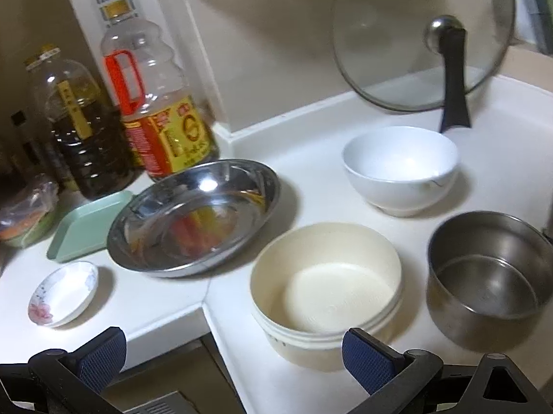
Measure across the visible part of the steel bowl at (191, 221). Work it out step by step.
Actual size: about 20.9 cm
Edges: (113, 260), (277, 178)
Size in the image = sqrt((277 - 113)^2 + (260 - 178)^2) = 183 px
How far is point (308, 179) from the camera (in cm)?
46.0
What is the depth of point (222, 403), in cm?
48.9
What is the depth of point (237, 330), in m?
0.309
